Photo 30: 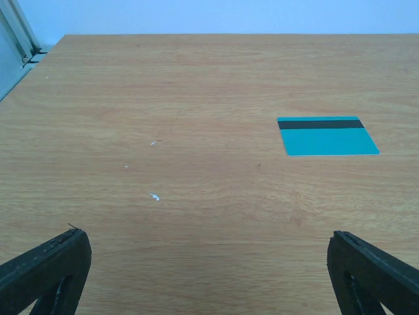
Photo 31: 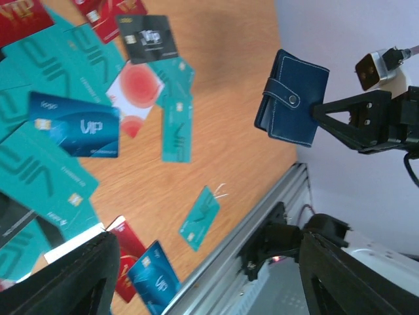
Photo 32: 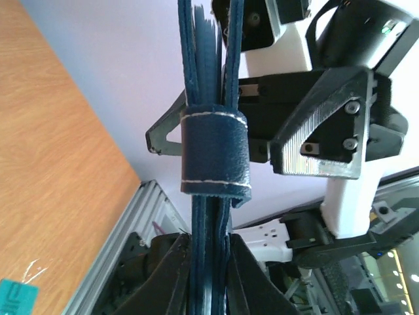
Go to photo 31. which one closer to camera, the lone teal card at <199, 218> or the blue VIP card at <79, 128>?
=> The blue VIP card
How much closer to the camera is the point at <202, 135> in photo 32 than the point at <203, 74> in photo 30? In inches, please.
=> 10.1 inches
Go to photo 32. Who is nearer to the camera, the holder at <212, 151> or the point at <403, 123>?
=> The holder at <212, 151>
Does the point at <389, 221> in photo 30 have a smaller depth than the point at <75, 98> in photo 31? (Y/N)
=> Y
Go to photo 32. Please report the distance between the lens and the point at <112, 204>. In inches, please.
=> About 22.7 inches
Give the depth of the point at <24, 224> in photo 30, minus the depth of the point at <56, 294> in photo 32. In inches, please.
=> -7.7 inches
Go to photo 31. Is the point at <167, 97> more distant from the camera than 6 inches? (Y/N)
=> Y
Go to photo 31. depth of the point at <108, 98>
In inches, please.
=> About 10.5 inches
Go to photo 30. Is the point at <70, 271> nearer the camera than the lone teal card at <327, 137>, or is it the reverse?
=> The point at <70, 271>
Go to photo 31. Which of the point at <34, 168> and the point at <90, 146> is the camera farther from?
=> The point at <90, 146>
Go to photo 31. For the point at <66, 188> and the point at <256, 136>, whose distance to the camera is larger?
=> The point at <256, 136>
